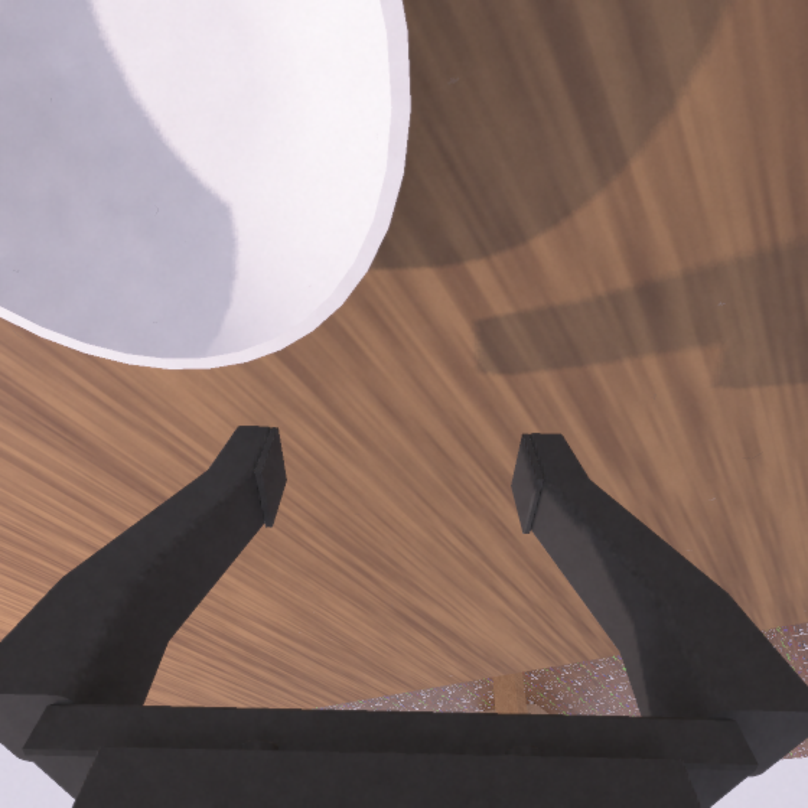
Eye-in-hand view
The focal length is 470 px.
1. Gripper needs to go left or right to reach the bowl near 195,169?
left
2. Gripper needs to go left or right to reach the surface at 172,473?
left
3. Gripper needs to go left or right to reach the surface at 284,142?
left
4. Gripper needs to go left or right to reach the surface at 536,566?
right
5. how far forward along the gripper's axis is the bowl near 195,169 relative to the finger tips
approx. 2.7 centimetres
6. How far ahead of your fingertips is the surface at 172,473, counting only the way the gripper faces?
approx. 4.6 centimetres
